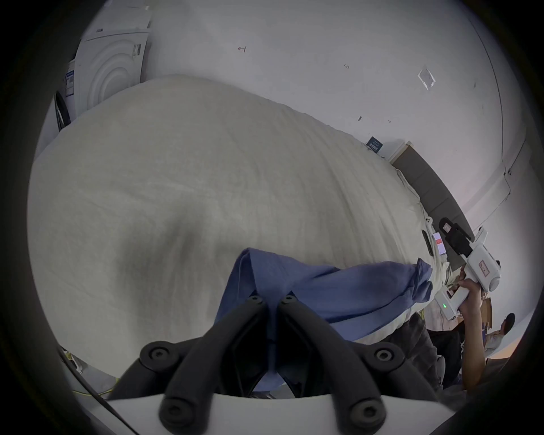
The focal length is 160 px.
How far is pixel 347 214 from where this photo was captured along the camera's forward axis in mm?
377

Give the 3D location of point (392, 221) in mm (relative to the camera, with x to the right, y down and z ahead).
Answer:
(454, 14, 500)

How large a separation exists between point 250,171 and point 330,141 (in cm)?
56.1

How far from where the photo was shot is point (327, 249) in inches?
11.13

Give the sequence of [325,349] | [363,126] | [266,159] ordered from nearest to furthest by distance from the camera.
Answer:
1. [325,349]
2. [266,159]
3. [363,126]

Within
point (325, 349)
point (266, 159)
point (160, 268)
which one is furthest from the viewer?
point (266, 159)

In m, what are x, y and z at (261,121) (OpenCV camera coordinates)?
(-0.038, -0.326, 0.482)

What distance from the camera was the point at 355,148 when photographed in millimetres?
852

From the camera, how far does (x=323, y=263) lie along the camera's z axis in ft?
0.86

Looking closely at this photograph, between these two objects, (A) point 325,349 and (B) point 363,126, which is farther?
(B) point 363,126

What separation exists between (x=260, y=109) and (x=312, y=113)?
59.4 centimetres

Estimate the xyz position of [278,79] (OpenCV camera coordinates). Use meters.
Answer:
(0.037, -0.877, 0.768)

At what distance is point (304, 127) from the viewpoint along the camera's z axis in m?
0.65

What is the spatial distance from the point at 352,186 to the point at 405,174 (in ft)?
3.70

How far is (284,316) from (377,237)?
16.85 inches

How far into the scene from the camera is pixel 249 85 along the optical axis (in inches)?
31.02

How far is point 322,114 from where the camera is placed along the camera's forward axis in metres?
0.98

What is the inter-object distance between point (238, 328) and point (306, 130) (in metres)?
0.74

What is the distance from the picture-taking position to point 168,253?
169 millimetres

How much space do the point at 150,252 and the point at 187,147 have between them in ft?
0.73

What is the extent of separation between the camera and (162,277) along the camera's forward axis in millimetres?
151

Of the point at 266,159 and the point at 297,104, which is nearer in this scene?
the point at 266,159
